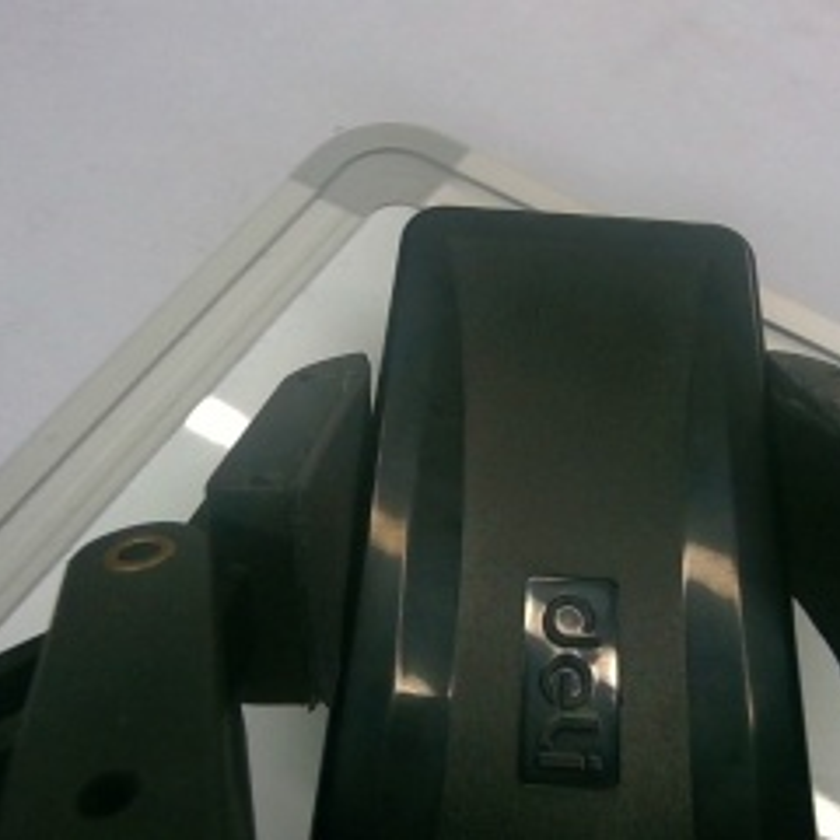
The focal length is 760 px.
[INFO] the small embossed logo plate near (x=568, y=677) longest visible dimension: 1.9 centimetres
[INFO] measured depth of the small embossed logo plate near (x=568, y=677): 7.4 centimetres
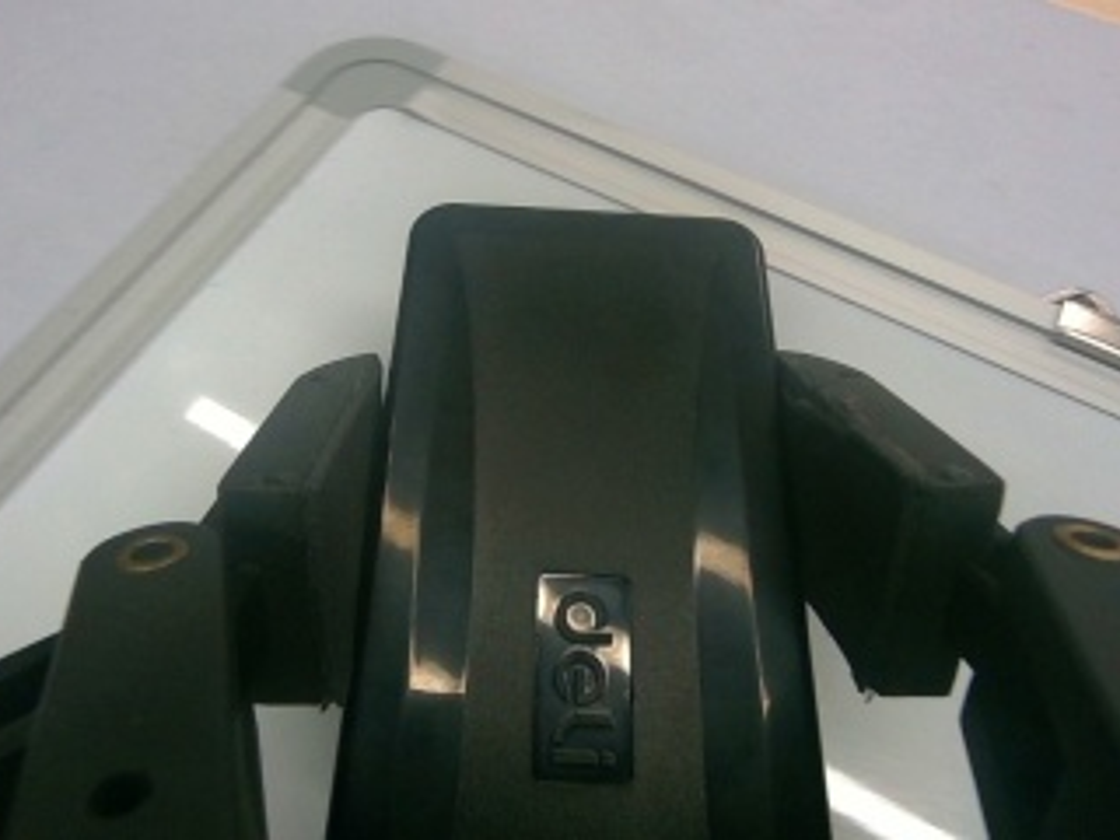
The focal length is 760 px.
[INFO] measured depth of the small metal clip near (x=1090, y=330): 13.3 centimetres
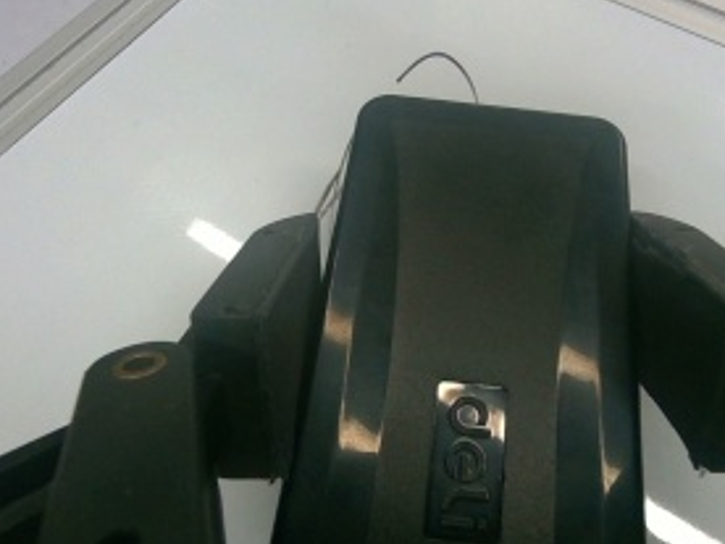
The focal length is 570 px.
[INFO] measured depth of the small embossed logo plate near (x=471, y=403): 7.7 centimetres
